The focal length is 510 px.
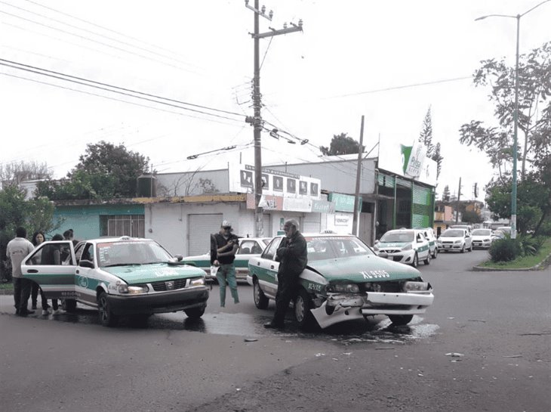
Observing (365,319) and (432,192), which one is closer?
(365,319)

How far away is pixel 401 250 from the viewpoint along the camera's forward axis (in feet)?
65.7

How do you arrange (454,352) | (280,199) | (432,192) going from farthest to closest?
(432,192) > (280,199) > (454,352)

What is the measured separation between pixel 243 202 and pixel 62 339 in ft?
49.8

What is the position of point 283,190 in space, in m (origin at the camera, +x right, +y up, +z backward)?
(0.42, 0.79, -27.00)

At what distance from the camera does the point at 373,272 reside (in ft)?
26.0

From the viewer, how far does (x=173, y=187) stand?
113 feet

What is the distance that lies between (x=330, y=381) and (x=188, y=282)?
13.2ft

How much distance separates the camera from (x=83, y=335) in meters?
7.97

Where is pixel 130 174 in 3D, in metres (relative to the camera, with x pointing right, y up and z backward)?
(-11.29, 2.46, -39.94)

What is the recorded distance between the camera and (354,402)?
15.4 feet

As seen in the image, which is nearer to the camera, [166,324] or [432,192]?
[166,324]

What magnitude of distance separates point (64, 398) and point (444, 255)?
92.6ft

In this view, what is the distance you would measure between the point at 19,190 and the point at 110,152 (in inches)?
986

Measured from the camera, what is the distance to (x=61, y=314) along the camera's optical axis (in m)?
10.3

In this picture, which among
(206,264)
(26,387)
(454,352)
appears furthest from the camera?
(206,264)

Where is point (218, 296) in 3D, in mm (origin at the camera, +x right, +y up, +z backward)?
(-1406, -2235, -12680)

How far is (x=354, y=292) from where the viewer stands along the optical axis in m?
7.71

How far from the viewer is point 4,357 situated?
6613mm

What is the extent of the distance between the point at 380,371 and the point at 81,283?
20.1ft

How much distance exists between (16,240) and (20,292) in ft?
3.43

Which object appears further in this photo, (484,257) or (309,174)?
(309,174)

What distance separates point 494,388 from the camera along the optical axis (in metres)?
5.05
